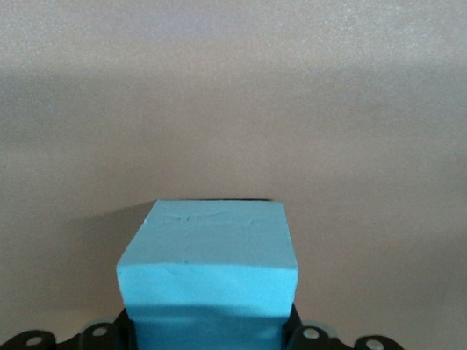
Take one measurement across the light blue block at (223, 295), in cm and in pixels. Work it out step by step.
Physical span: about 5.8 cm
Edges: (122, 295), (293, 295)
Apparent span = 293 - 122 = 171 px
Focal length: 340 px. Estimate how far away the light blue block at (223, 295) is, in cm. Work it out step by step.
Depth = focal length * physical span / apparent span = 340 * 5.8 / 171 = 11.5 cm
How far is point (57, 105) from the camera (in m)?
0.146
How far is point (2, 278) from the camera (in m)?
0.171
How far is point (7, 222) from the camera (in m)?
0.161
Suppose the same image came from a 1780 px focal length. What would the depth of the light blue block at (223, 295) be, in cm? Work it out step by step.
Depth = focal length * physical span / apparent span = 1780 * 5.8 / 171 = 60.4 cm
